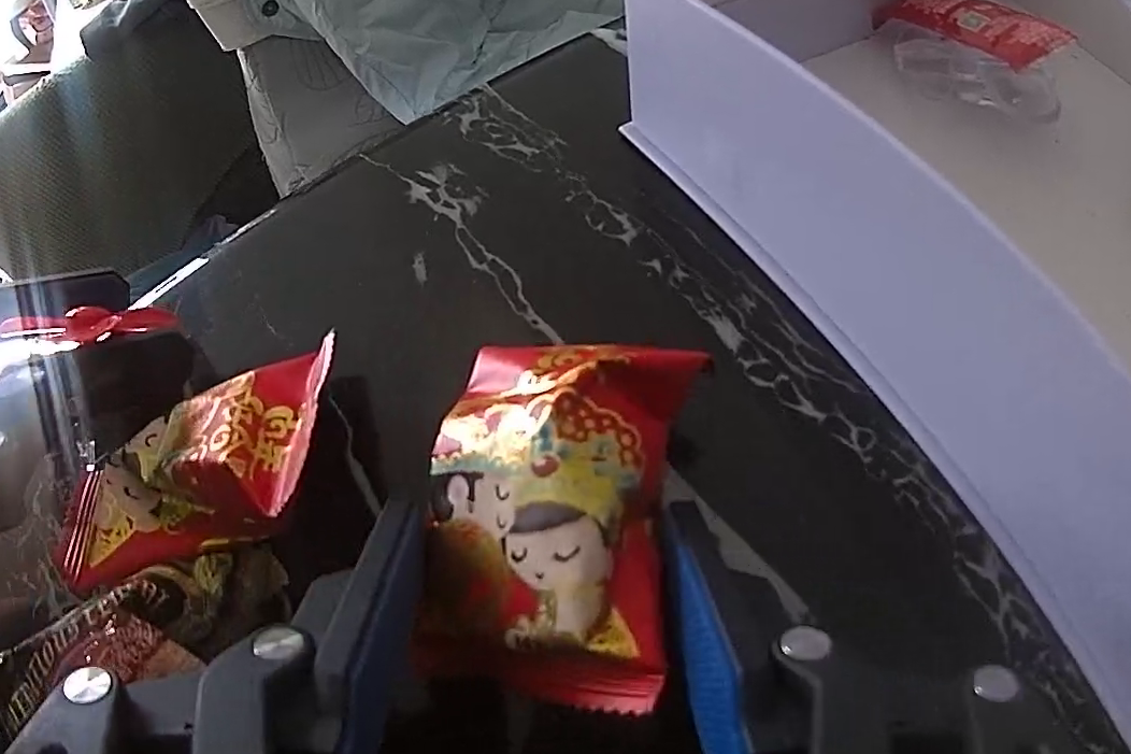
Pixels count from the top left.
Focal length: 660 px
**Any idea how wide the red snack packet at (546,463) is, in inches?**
It measures about 1.5 inches.

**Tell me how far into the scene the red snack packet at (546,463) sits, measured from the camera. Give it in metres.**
Close to 0.108 metres.

